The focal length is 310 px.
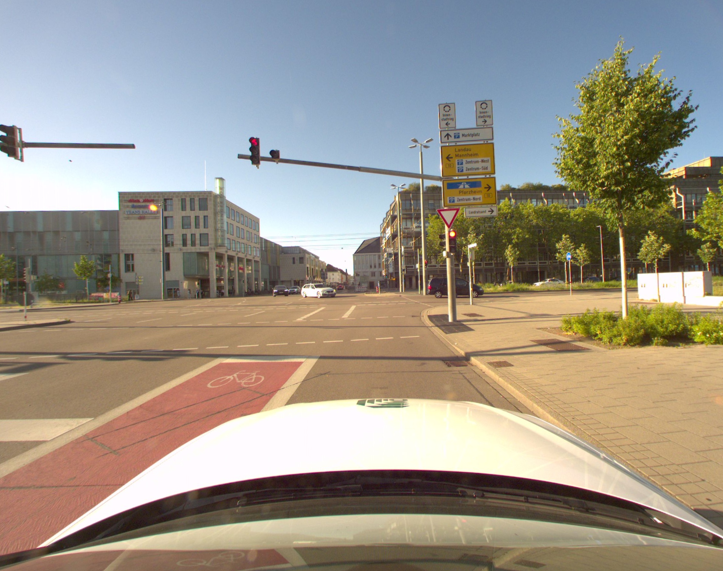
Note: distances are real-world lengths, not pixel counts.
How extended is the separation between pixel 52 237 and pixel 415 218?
7086cm

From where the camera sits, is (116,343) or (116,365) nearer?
(116,365)

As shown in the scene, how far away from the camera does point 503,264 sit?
219 feet

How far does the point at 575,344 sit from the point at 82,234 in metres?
81.5

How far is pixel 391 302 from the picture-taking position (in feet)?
72.5

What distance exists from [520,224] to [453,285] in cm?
4194

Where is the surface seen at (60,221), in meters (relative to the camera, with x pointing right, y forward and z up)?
(-57.47, 62.86, 12.08)

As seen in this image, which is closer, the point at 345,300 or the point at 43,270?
the point at 345,300

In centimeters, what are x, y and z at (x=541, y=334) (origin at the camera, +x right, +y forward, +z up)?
(455, 760, -120)

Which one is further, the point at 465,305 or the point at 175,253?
the point at 175,253

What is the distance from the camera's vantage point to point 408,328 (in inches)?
384

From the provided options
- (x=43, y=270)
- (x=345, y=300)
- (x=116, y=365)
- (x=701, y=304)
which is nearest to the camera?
(x=116, y=365)

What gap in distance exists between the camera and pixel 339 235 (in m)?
34.4

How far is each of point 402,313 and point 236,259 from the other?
2655 inches

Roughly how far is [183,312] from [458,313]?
15.8 m

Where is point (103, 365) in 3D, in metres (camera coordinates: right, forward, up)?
(-4.92, 6.29, -1.52)

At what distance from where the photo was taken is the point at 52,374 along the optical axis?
5.76 m

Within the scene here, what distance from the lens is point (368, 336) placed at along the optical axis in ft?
28.6

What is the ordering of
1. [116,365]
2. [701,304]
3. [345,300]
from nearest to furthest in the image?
[116,365] < [701,304] < [345,300]

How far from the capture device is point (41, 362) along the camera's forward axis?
6.70 meters

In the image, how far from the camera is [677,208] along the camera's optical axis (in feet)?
215

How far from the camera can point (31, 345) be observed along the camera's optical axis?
28.4ft

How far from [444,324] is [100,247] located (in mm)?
75180
